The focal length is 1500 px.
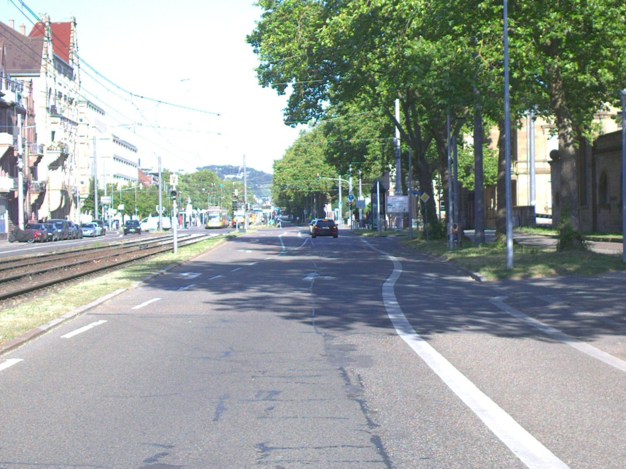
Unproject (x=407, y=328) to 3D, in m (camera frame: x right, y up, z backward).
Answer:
(1.33, -1.31, -20.98)

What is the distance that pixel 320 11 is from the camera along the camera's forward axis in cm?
7168

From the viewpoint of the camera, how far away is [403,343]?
18.6 metres

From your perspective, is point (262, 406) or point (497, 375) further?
point (497, 375)

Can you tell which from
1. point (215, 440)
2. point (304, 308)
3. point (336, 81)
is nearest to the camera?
point (215, 440)

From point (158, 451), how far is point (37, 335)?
352 inches

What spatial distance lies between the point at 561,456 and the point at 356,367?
5867 mm

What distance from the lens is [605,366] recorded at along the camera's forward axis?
16252 millimetres

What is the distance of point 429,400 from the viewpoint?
41.6ft

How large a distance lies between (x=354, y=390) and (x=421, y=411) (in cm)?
155

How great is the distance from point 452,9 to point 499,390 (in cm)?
3010

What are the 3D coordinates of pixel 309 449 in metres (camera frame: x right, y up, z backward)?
(-0.02, -1.43, -10.01)

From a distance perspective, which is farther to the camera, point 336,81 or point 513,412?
point 336,81

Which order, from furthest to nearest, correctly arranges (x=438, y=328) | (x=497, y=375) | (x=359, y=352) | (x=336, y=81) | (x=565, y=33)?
(x=336, y=81) > (x=565, y=33) > (x=438, y=328) > (x=359, y=352) > (x=497, y=375)

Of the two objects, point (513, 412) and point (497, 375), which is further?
point (497, 375)

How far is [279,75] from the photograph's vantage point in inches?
3044

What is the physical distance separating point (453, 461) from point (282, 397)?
3.54m

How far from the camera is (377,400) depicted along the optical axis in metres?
12.7

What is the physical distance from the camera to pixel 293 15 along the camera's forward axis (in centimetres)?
7291

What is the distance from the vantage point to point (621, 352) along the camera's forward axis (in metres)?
18.0

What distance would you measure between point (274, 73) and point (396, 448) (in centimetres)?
6797

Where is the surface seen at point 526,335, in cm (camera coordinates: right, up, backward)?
(286, -135, -2011)

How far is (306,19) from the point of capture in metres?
71.3
